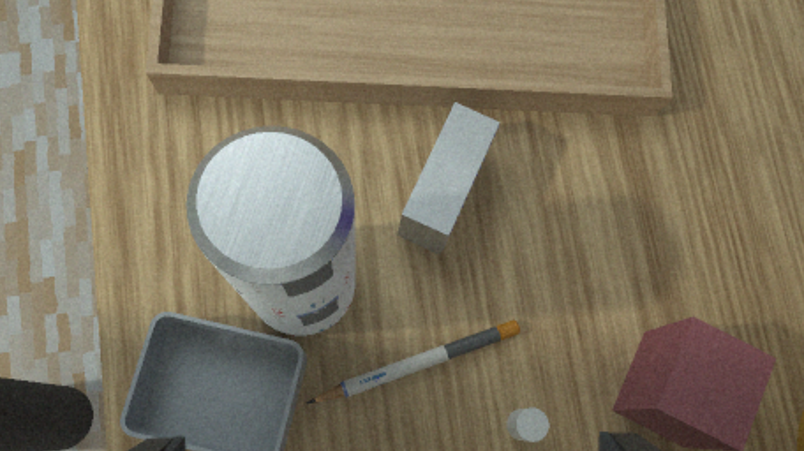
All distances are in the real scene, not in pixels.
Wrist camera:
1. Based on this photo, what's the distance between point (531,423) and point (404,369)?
6.6 centimetres.
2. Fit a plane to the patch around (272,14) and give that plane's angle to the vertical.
90 deg.
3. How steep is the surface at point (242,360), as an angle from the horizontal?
0 deg.
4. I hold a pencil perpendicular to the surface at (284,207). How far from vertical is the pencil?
0 deg.
